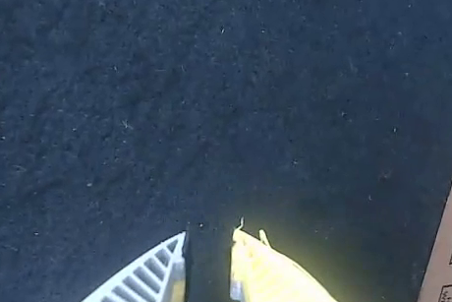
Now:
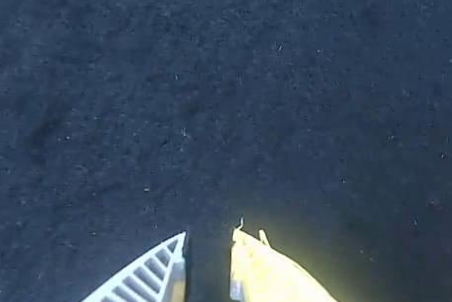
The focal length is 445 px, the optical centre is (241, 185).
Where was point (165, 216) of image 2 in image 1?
[111, 211]
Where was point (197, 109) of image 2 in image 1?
[139, 99]
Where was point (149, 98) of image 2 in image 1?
[88, 91]
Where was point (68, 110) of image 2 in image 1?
[1, 109]
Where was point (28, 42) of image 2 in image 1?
out of view
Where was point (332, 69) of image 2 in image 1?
[278, 49]
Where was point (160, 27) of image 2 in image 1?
[95, 17]
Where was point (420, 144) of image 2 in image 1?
[371, 119]
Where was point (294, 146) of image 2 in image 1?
[242, 130]
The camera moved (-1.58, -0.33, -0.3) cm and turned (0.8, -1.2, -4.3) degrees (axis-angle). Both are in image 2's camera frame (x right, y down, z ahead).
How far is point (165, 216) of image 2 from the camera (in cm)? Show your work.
In image 1: (111, 211)
Lens distortion: small
With the camera's turn undone = (111, 211) rotated by (-0.8, 1.2, 4.3) degrees = (119, 208)
Disparity in x = 119 − 165 = -46 px
Pixels from centre = 119 − 241 = -122 px
Depth = (focal length × move right − pixels from centre × move ahead) ÷ disparity = (445 × (-1.58) − (-122) × (-0.3)) ÷ (-46) = (-703.1 − 36.6) ÷ (-46) = -739.7 ÷ (-46) = 16.1 cm
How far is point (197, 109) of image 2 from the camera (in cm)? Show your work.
In image 1: (139, 99)
Lens distortion: small
With the camera's turn undone = (139, 99) rotated by (-0.8, 1.2, 4.3) degrees = (155, 99)
Disparity in x = 155 − 197 = -42 px
Pixels from centre = 155 − 241 = -86 px
Depth = (focal length × move right − pixels from centre × move ahead) ÷ disparity = (445 × (-1.58) − (-86) × (-0.3)) ÷ (-42) = (-703.1 − 25.8) ÷ (-42) = -728.9 ÷ (-42) = 17.4 cm
